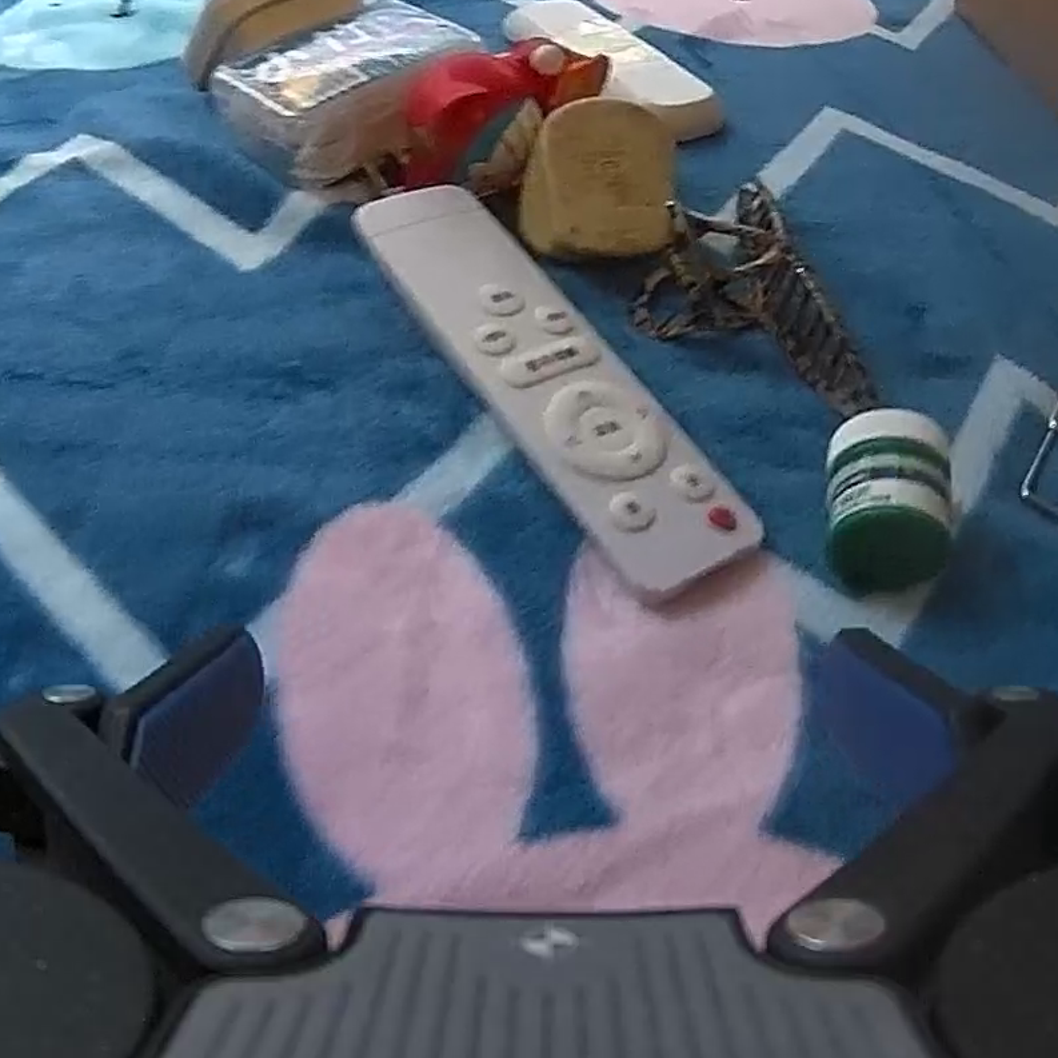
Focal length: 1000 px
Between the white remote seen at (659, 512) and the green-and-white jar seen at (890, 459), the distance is 2.2 inches.
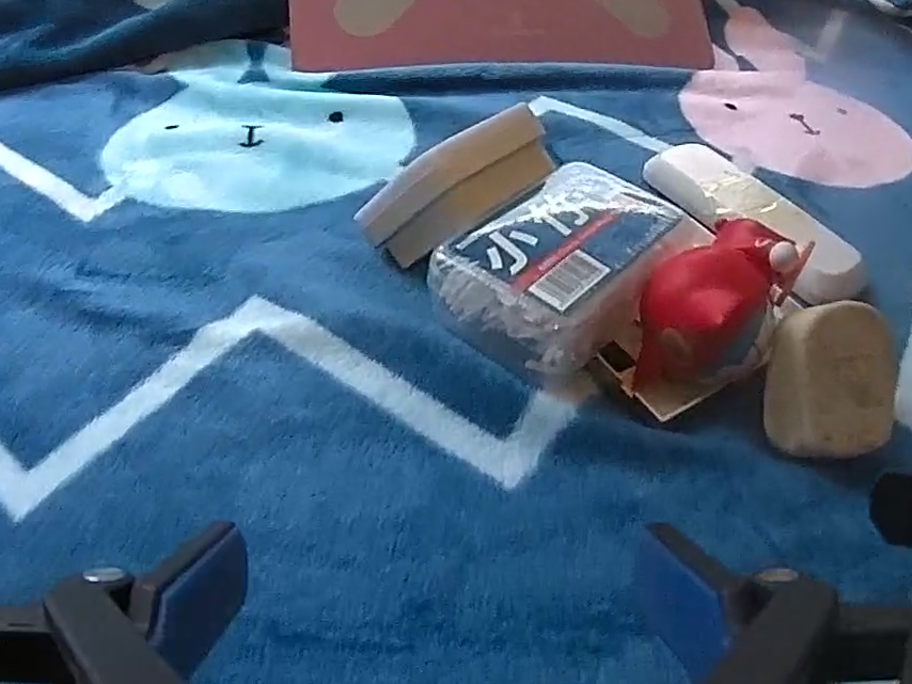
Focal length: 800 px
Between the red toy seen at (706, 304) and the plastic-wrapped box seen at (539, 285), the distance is 2.0 inches.
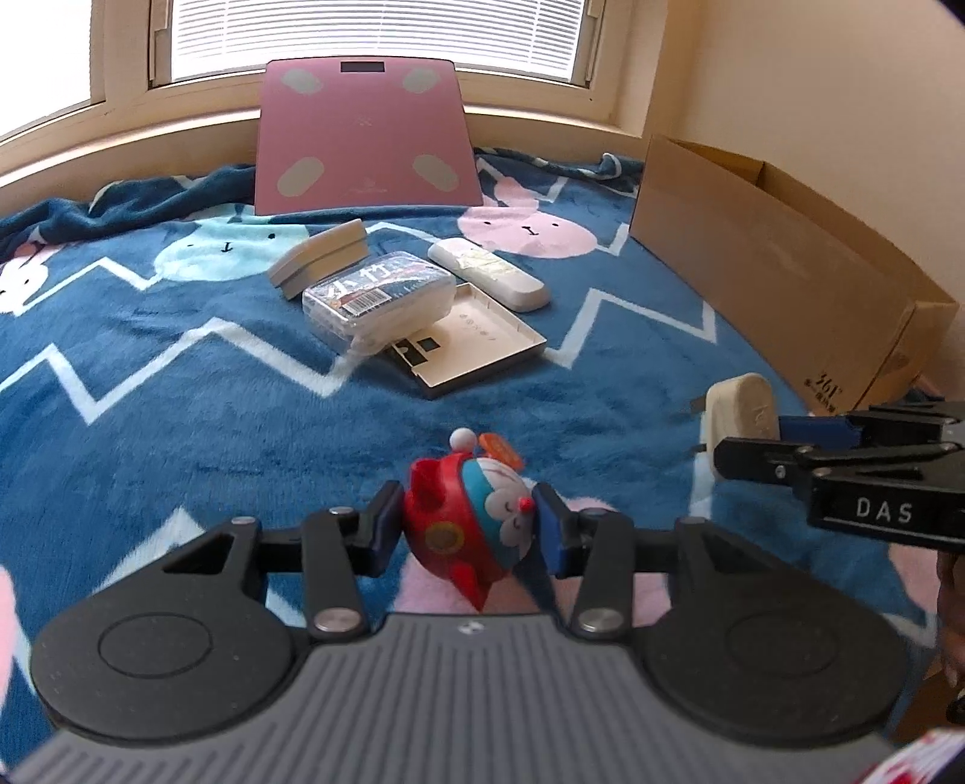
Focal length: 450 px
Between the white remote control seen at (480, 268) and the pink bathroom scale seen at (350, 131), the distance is 10.8 inches.
